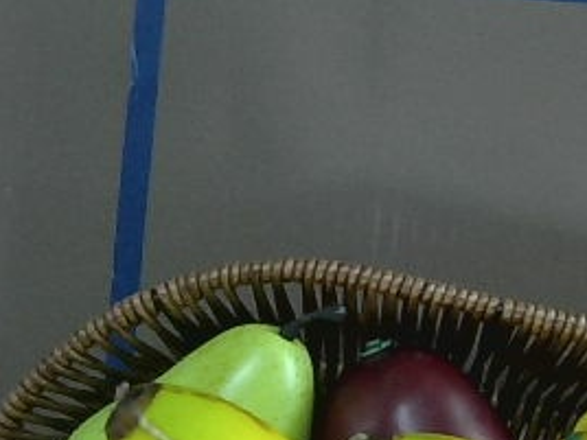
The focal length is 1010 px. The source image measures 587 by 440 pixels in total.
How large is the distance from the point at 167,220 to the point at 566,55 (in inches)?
5.73

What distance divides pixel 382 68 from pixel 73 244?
12.2 centimetres

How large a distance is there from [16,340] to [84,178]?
0.061 meters

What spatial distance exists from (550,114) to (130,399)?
17.1 cm

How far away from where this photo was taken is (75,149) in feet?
1.163

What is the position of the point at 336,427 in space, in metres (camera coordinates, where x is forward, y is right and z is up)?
(0.289, 0.012, -0.060)

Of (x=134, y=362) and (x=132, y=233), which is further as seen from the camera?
(x=132, y=233)

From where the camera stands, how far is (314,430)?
296 mm

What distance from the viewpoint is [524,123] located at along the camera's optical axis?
13.12 inches

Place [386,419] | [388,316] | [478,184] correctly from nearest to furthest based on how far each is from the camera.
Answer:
[386,419] → [388,316] → [478,184]

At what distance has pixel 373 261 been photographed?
34.1 centimetres

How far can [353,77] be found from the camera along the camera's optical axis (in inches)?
13.42

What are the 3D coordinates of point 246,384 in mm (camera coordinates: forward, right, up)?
(286, -13, -46)

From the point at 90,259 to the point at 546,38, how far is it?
0.564ft

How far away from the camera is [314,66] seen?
1.124 ft

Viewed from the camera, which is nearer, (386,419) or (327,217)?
(386,419)

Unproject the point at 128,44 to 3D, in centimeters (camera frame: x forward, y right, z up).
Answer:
(35.1, -5.6, 5.9)

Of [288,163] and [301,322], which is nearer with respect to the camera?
[301,322]

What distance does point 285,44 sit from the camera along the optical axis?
0.344 metres

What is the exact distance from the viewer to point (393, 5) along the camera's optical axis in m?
0.338

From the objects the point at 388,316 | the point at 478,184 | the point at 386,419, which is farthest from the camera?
the point at 478,184

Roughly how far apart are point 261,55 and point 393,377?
122 millimetres

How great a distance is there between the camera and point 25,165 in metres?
0.357
